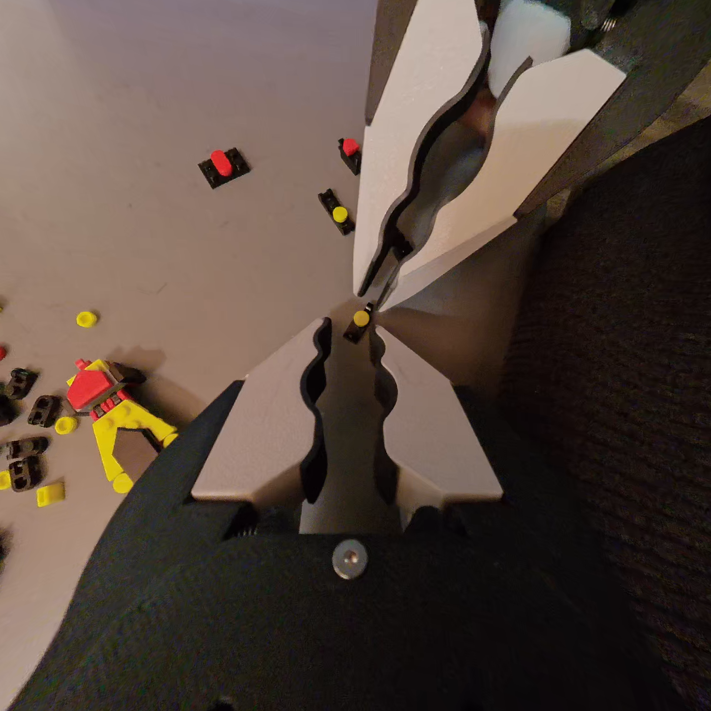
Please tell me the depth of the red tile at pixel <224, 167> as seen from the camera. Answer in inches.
From the lens, the red tile at pixel <224, 167> is about 6.5 inches away.
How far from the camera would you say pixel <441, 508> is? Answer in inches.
The depth of pixel <441, 508> is 2.5 inches.
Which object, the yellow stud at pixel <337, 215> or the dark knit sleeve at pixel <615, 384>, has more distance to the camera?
Measured from the camera, the farther of the yellow stud at pixel <337, 215> and the dark knit sleeve at pixel <615, 384> is the yellow stud.
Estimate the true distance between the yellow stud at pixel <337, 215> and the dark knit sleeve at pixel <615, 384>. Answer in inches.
The Euclidean distance from the yellow stud at pixel <337, 215> to the dark knit sleeve at pixel <615, 384> measures 5.7 inches.
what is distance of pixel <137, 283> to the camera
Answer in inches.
The camera sees pixel <137, 283> at a depth of 6.2 inches.
